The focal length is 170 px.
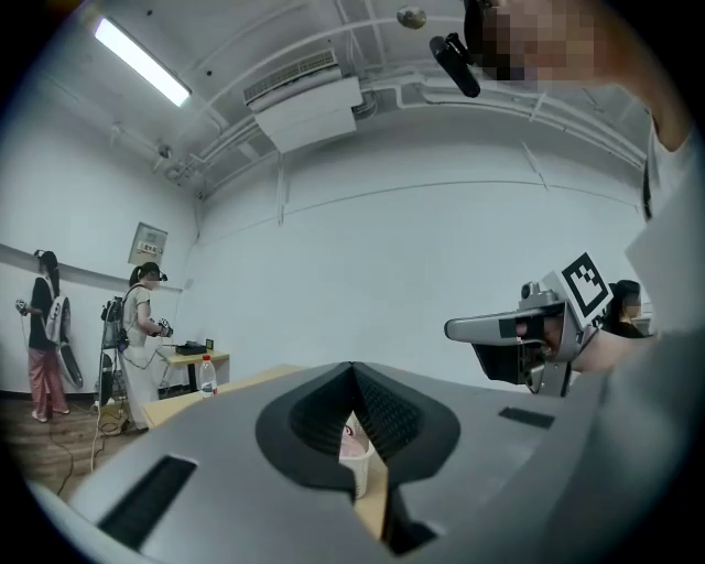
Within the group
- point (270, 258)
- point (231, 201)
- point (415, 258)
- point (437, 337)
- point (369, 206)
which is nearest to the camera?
point (437, 337)

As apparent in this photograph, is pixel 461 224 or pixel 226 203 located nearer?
pixel 461 224

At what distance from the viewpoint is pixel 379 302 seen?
118.4 centimetres

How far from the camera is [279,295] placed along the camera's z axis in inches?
55.74

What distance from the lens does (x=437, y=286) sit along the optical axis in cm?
109.3

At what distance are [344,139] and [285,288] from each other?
1849mm

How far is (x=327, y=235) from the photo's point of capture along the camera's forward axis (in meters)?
1.39

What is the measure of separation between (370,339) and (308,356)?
0.52 metres

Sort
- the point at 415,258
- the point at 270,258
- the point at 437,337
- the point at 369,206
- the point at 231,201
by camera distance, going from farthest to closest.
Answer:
1. the point at 231,201
2. the point at 270,258
3. the point at 369,206
4. the point at 415,258
5. the point at 437,337

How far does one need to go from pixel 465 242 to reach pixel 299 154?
214.6cm

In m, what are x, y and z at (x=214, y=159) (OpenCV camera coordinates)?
(-1.822, -1.621, 1.529)

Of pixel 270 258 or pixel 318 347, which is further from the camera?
pixel 270 258

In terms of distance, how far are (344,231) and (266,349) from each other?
1.26 m

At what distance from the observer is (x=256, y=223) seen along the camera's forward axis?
167.4cm

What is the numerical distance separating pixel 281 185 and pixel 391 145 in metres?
1.26

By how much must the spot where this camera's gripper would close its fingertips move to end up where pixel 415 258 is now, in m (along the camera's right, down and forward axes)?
(0.463, -0.220, 1.061)

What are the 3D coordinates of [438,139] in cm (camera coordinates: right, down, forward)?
(92.7, -150.8, 132.9)

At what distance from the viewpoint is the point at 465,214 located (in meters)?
1.12

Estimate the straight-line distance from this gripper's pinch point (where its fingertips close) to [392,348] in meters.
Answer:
1.11

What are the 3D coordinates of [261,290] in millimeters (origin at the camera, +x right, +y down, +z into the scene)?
(-861, 89, 1480)

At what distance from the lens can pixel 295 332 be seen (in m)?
1.31

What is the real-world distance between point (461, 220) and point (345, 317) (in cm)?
117.4

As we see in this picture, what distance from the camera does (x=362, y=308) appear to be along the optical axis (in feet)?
3.95

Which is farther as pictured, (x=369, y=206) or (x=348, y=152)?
(x=348, y=152)

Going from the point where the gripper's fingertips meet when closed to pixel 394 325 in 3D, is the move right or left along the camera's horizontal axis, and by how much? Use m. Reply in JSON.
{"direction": "right", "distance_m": 0.294}

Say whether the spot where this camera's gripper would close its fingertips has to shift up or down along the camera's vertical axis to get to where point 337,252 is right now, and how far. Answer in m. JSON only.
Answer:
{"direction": "up", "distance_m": 0.284}

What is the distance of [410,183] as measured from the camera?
1286 mm
